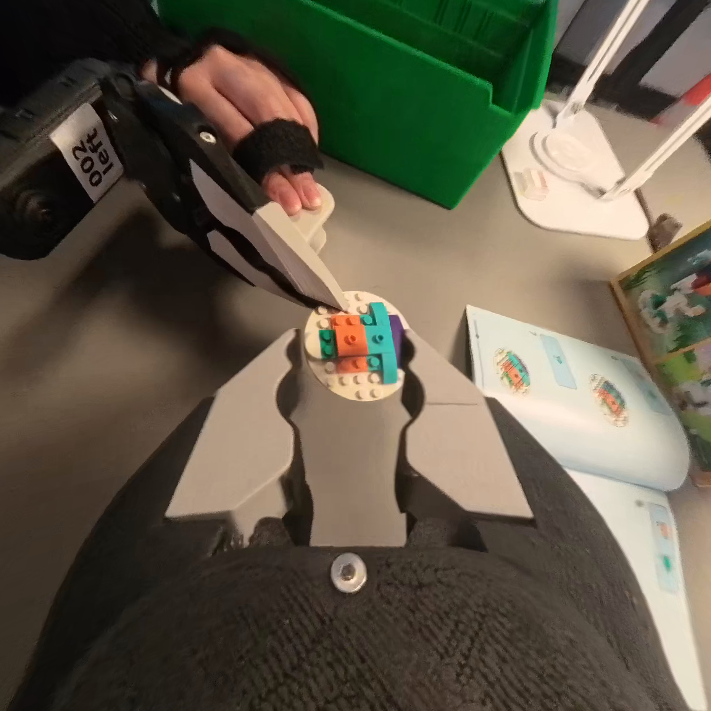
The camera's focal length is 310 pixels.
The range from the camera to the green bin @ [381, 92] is 0.23 meters.
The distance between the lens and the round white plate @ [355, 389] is 0.16 meters.
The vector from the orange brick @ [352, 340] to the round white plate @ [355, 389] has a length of 0.03 meters.
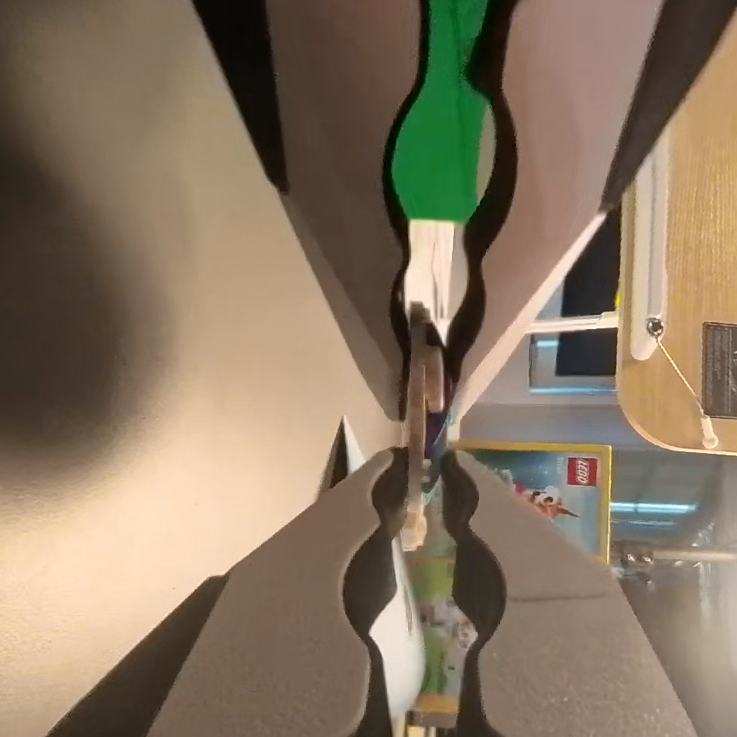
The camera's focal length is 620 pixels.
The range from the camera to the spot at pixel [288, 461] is 0.23 meters.
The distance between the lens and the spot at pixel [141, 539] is 0.15 meters.
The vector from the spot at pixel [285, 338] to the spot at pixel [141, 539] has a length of 0.11 meters.
